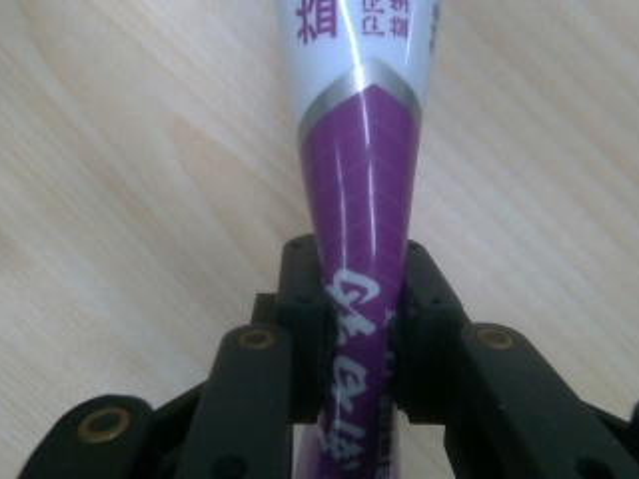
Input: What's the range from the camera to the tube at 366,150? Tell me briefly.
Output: About 2.9 inches.
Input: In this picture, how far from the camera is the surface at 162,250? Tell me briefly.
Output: The camera is 5.7 inches from the surface at 162,250.
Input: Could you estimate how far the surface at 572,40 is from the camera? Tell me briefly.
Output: I'd estimate 6.0 inches.
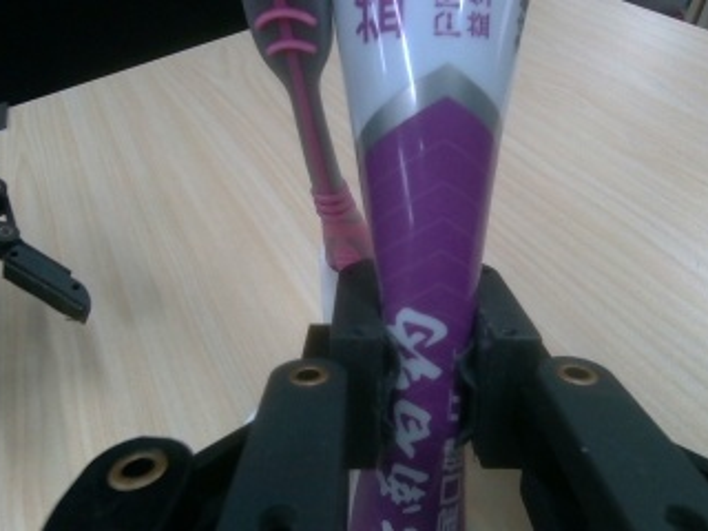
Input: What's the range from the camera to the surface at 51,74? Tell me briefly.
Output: About 19.5 inches.
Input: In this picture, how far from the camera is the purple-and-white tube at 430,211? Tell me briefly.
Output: The camera is 3.0 inches from the purple-and-white tube at 430,211.
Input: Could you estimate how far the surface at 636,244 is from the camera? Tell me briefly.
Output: I'd estimate 9.9 inches.
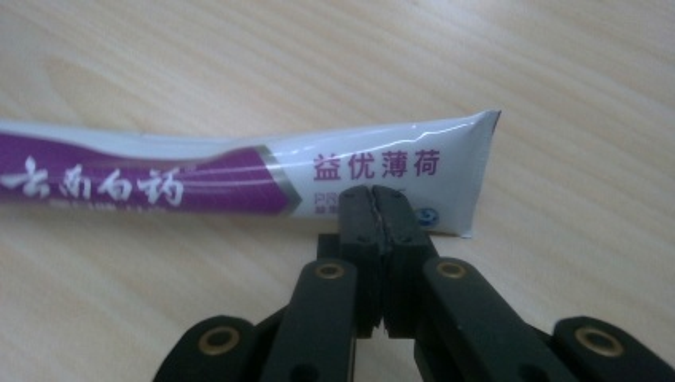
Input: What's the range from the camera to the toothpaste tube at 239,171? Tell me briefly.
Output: About 3.7 inches.
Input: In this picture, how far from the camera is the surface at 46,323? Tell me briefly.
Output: The camera is 4.6 inches from the surface at 46,323.
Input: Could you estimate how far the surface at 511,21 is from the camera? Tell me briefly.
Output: I'd estimate 6.6 inches.
